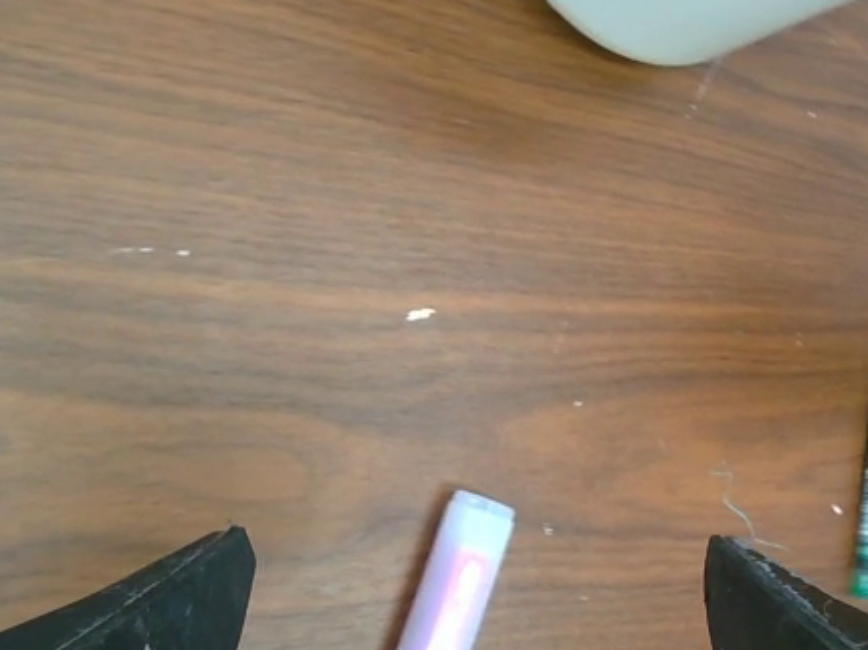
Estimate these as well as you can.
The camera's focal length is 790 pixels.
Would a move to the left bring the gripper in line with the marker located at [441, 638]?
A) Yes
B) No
A

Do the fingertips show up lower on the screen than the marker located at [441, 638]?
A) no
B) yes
A

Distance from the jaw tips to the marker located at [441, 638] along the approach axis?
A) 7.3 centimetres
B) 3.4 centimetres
B

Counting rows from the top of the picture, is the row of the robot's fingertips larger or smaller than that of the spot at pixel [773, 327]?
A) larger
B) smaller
A

